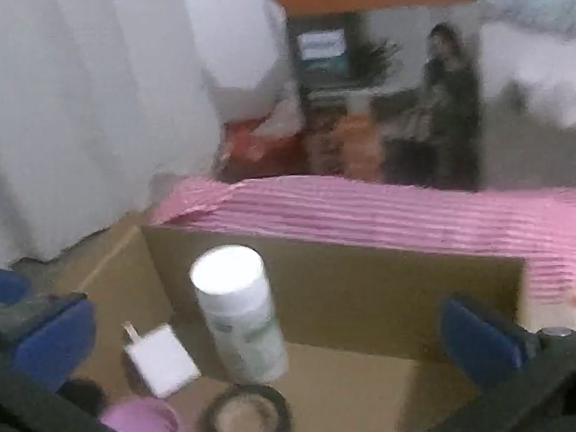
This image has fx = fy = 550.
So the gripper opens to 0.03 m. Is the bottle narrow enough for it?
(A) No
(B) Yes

A

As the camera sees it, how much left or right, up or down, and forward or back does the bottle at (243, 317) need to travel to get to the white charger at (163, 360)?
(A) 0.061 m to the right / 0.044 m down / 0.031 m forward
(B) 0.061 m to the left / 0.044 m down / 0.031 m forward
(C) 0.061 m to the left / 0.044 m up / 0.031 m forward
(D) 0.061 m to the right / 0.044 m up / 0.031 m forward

B

